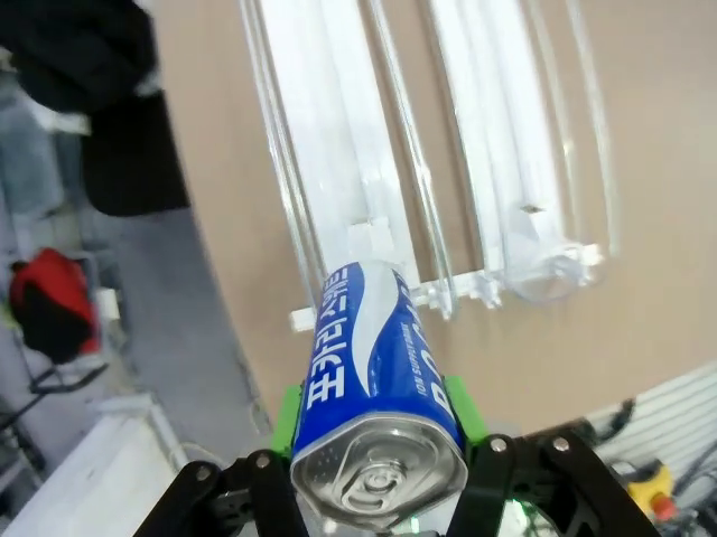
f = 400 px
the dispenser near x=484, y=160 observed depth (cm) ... 26.7
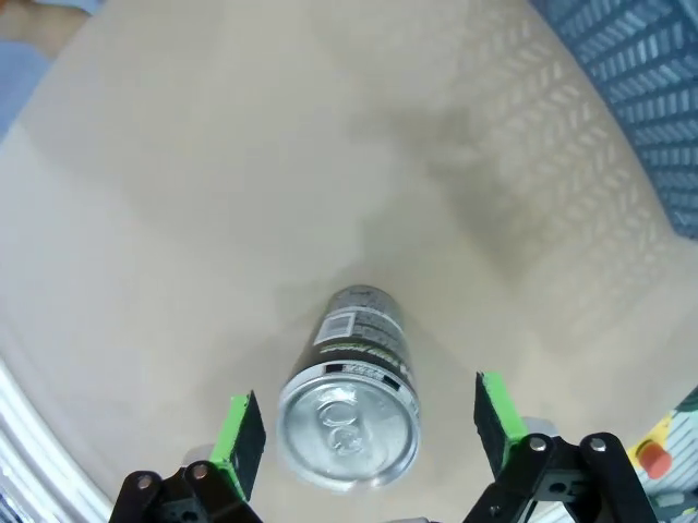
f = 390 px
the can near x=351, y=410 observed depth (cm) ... 12.3
